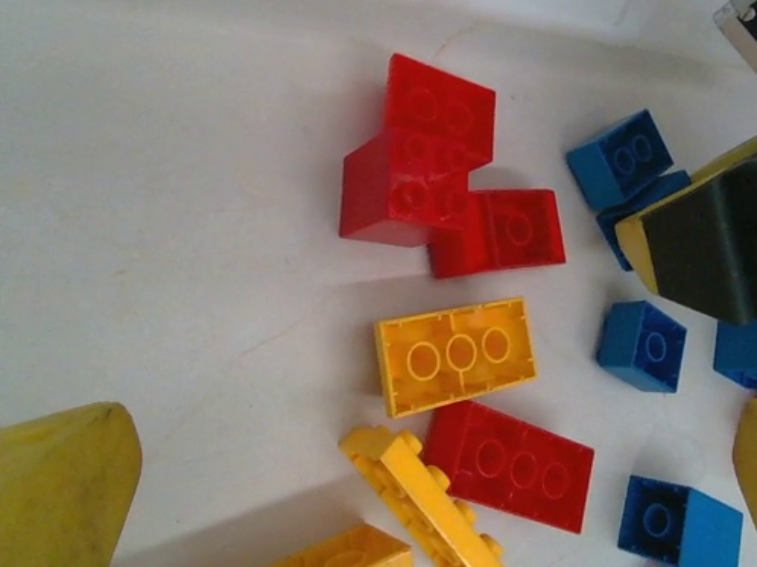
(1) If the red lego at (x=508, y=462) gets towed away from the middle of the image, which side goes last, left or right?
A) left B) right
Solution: A
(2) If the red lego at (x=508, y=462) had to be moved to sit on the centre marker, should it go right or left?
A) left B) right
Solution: A
